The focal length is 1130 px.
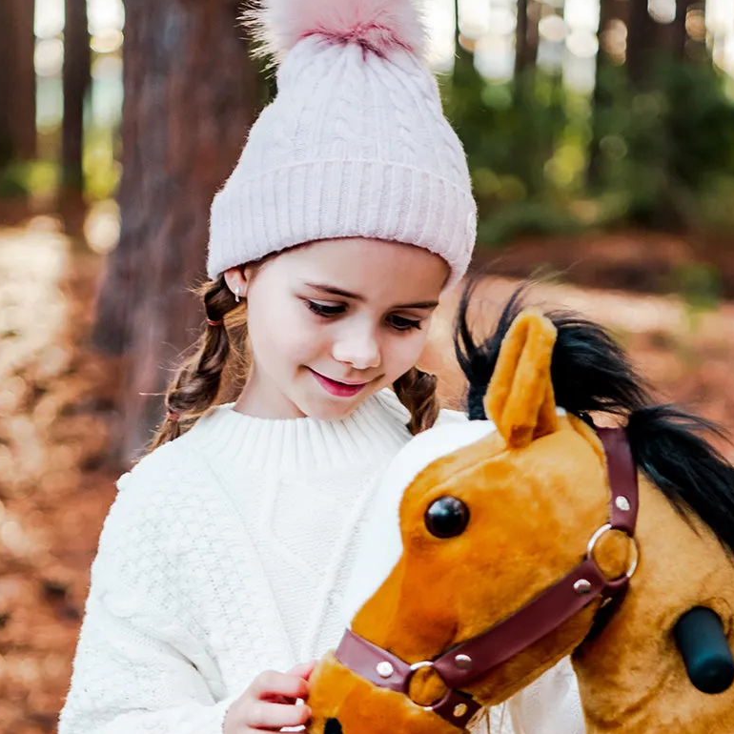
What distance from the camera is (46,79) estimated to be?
25427mm

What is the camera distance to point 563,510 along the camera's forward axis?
109 cm

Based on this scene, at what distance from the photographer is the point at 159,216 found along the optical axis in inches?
207

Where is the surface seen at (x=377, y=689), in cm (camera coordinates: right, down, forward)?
(1, 32, 111)

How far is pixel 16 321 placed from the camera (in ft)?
25.6

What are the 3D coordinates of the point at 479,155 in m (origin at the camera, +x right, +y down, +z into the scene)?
(1.41, -2.63, 13.95)

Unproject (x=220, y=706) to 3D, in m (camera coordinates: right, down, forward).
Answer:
(-0.19, 0.45, 1.50)

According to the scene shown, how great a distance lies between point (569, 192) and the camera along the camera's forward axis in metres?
14.3

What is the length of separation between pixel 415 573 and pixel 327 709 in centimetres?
18

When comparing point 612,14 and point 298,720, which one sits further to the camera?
point 612,14

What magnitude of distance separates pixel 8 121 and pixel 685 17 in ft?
36.2

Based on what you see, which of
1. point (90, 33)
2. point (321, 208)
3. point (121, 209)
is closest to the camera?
point (321, 208)

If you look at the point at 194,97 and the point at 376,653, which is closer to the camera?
the point at 376,653

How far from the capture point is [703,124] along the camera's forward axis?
535 inches

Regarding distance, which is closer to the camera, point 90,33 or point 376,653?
point 376,653

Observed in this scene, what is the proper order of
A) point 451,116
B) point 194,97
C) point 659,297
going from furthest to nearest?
point 451,116
point 659,297
point 194,97

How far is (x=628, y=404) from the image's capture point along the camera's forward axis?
1.25 metres

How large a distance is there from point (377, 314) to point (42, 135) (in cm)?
2516

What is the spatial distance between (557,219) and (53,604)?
956cm

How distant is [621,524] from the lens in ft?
3.62

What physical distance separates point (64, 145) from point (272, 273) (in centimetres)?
1678

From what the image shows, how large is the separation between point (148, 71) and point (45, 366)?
7.77 ft

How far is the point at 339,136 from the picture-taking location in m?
1.65
